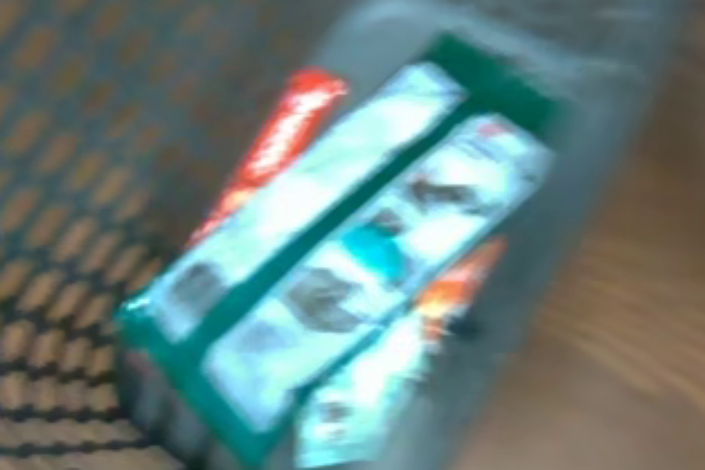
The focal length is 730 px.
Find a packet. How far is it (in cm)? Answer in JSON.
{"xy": [289, 288], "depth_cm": 43.4}
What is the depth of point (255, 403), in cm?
40.9
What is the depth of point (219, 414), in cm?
41.3
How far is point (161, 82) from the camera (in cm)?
42.5
